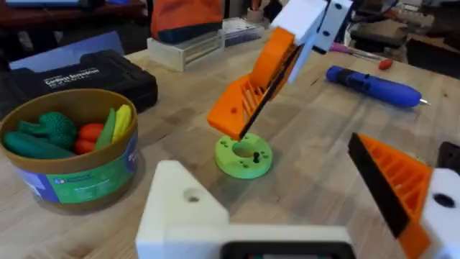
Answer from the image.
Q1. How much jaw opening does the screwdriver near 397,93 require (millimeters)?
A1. I'd put it at 42 millimeters.

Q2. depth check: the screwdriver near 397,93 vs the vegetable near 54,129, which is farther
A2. The screwdriver, by depth.

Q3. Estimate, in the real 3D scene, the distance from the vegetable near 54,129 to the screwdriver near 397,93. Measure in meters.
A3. Somewhere around 0.624 meters.

